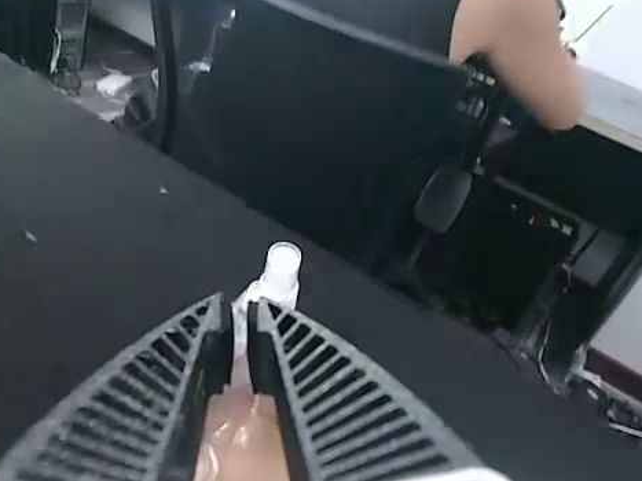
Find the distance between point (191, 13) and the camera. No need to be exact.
Maybe 78 cm.

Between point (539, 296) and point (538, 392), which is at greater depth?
Point (539, 296) sits farther back.

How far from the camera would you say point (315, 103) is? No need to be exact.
About 79 cm.

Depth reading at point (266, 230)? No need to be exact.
Roughly 60 cm from the viewpoint.

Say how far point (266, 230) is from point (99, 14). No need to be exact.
My estimate is 261 cm.

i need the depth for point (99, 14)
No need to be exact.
278 cm.

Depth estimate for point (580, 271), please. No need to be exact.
Point (580, 271) sits about 190 cm away.

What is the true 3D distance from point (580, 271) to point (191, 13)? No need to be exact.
About 151 cm.

